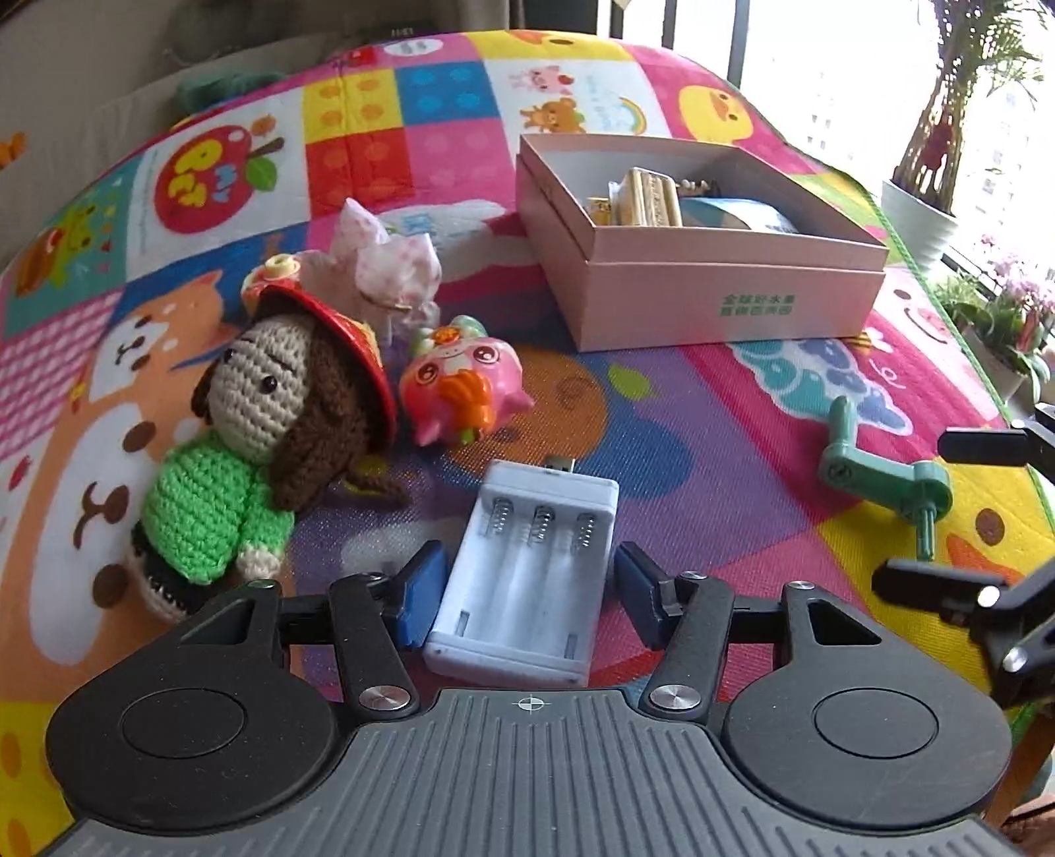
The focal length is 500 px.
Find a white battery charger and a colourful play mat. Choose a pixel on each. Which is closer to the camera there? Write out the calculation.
White battery charger: at (535, 560), depth: about 14.0 cm
Colourful play mat: at (724, 421), depth: about 21.5 cm
Depths: 14.0 < 21.5
Closer: white battery charger
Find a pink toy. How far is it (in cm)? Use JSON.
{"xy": [461, 389], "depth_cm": 17.6}
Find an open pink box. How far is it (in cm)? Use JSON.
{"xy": [698, 297], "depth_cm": 22.7}
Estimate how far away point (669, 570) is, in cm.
16.5
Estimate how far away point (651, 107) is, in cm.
47.0
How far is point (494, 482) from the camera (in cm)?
15.4
